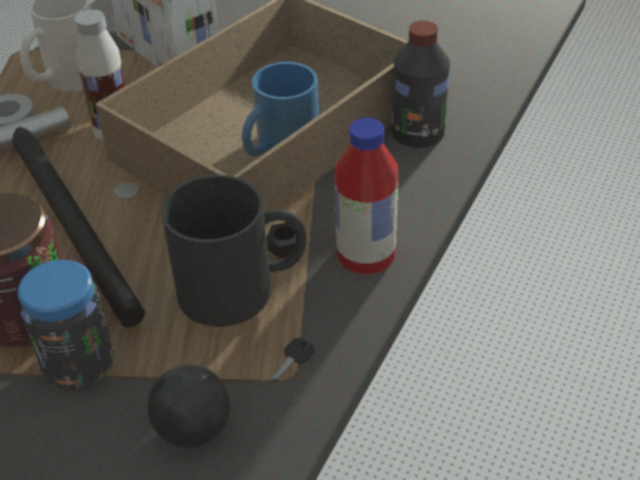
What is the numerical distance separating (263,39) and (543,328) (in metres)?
1.13

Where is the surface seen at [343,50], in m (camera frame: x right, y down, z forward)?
(0.028, -0.226, 1.171)

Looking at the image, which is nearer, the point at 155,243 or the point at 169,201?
the point at 169,201

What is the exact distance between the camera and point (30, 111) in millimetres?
1116

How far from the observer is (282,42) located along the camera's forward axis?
47.76 inches

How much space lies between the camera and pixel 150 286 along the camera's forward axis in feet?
3.06

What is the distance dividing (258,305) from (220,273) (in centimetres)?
6.7

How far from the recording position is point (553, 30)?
4.101 ft

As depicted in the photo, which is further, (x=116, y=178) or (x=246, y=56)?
(x=246, y=56)

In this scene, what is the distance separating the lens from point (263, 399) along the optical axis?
32.90 inches

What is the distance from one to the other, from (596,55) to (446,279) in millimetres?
1028

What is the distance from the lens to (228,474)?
78.2 cm

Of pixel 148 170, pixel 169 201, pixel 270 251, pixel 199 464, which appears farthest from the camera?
pixel 148 170

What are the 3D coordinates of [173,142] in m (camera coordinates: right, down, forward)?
(-0.163, -0.108, 1.091)

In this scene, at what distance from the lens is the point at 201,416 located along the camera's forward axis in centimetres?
76.1

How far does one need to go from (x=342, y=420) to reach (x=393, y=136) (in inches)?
15.19

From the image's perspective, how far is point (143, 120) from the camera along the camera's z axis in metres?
1.08

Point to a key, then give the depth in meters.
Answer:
(295, 354), 0.863 meters
